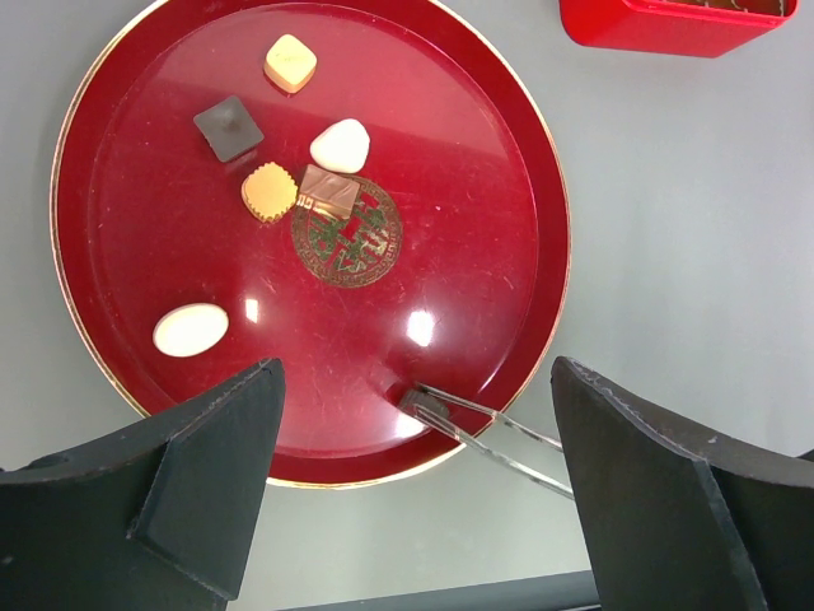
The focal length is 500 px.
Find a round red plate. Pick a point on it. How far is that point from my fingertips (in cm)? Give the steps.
Where the fingertips would meet: pixel (416, 370), depth ≈ 14.9 cm
Round red plate: pixel (458, 180), depth ≈ 33.6 cm
Forward = object depth − fingertip depth = 33.6 − 14.9 = 18.7 cm
Right of the fingertips ≈ 2.9 cm
Down from the fingertips ≈ -10.4 cm
Straight-line distance = √(forward² + right² + down²) = √(18.7² + 2.9² + (-10.4)²) = 21.6 cm
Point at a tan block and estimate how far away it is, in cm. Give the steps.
Position in the image: (328, 192)
Edge pixels: (300, 184), (353, 202)
Size in the image = √((353 − 300)² + (202 − 184)²) = 56 px
True size ≈ 3.3 cm
Distance = focal length × true size / size in the image = 500 × 3.3 / 56 = 29.5 cm
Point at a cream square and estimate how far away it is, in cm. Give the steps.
Position in the image: (290, 63)
Edge pixels: (270, 48), (308, 79)
Size in the image = √((308 − 270)² + (79 − 48)²) = 49 px
True size ≈ 2.6 cm
Distance = focal length × true size / size in the image = 500 × 2.6 / 49 = 26.5 cm
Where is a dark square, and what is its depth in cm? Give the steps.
Position in the image: (230, 129)
Edge pixels: (214, 106), (244, 153)
Size in the image = √((244 − 214)² + (153 − 106)²) = 56 px
True size ≈ 2.9 cm
Distance = focal length × true size / size in the image = 500 × 2.9 / 56 = 25.9 cm
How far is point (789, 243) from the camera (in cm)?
47.0
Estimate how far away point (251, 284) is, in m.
0.287
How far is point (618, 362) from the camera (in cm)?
39.3
